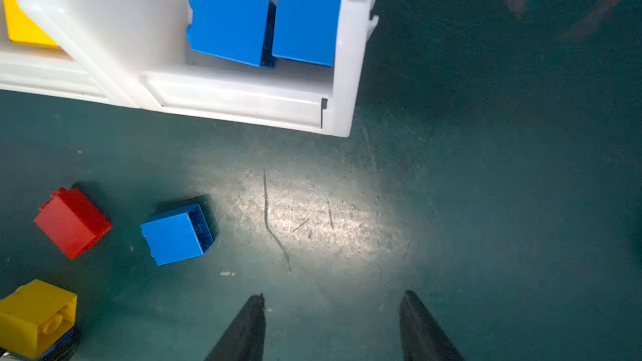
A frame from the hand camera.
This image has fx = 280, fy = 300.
Q: Toward the loose blue brick at (x=177, y=233): must the yellow brick at (x=32, y=318) shift left or right in the frame?
A: right
Q: Toward which side of the frame must the blue container at (x=238, y=100) be moved to get to the red brick at (x=72, y=223)? Say left or right.
A: left
Q: In this photo, which way must the loose blue brick at (x=177, y=233) travel vertically to reach the blue container at (x=238, y=100): up or down?
A: up
